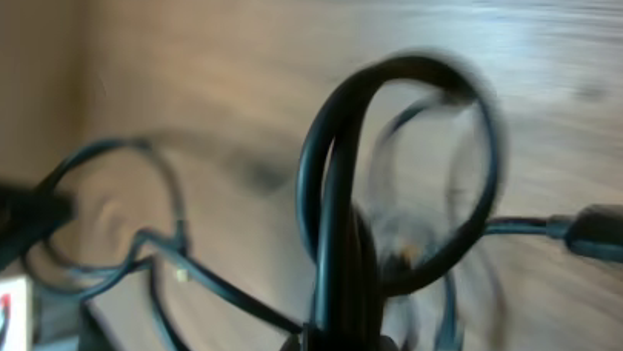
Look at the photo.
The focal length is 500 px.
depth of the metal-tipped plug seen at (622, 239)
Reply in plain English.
Close to 20.5 cm.

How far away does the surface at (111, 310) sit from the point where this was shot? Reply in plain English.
Close to 77.0 cm.

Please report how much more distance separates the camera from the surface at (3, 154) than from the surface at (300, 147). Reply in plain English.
Just about 40.8 cm.

